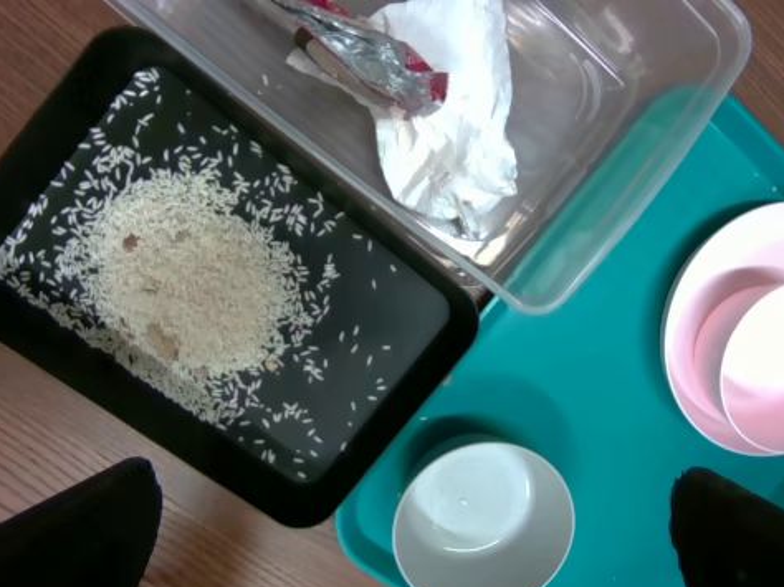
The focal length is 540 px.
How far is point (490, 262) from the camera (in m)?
0.360
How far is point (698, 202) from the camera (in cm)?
38.1
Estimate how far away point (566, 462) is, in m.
0.397
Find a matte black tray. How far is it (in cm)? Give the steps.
Location: (128, 50)
Endpoints: (15, 142), (390, 437)
Span in the image = sqrt((390 - 15)^2 + (437 - 142)^2) = 477 px
Actual span ≈ 29.5 cm
Depth = focal length * actual span / span in the image = 540 * 29.5 / 477 = 33.4 cm
